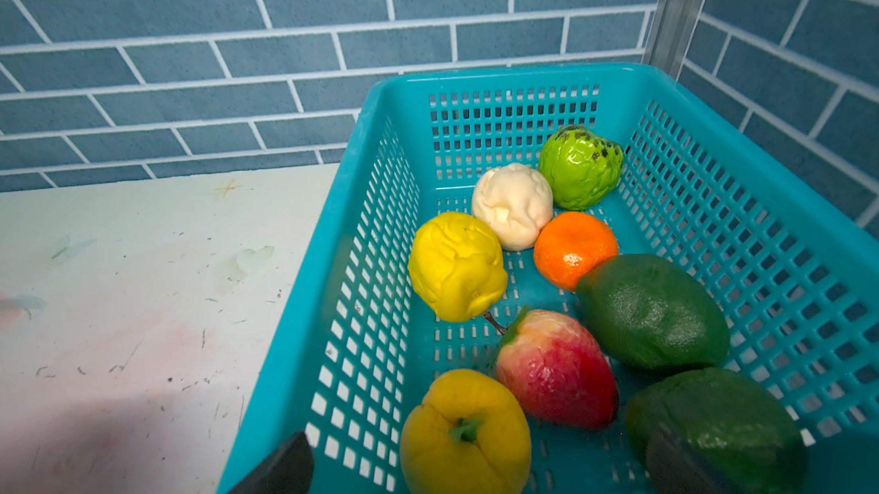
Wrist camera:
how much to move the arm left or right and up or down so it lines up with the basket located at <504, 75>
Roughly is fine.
Slide 3 centimetres right and 8 centimetres up.

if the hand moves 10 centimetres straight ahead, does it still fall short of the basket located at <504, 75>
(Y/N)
Y

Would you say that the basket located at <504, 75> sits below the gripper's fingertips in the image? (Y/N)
N.

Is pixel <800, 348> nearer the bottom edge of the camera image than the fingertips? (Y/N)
N.

